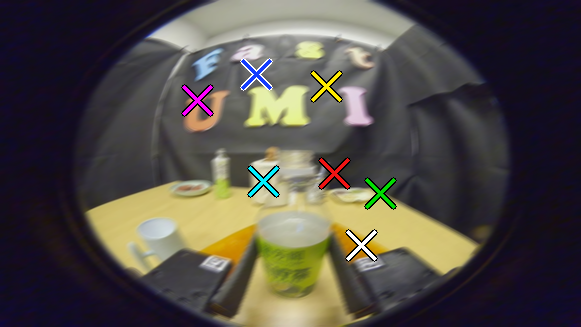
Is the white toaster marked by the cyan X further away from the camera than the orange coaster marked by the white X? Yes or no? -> Yes.
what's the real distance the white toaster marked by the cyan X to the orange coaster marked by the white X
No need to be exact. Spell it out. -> Forty centimetres.
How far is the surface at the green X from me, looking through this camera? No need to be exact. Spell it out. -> Fifty-seven centimetres.
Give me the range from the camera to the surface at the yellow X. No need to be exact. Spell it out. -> Seventy-five centimetres.
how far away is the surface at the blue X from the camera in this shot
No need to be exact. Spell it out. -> Seventy-four centimetres.
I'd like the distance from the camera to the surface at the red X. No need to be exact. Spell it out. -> Seventy-seven centimetres.
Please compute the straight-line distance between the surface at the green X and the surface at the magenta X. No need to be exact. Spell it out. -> One hundred twenty-six centimetres.
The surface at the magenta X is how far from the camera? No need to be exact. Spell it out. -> Seventy-two centimetres.
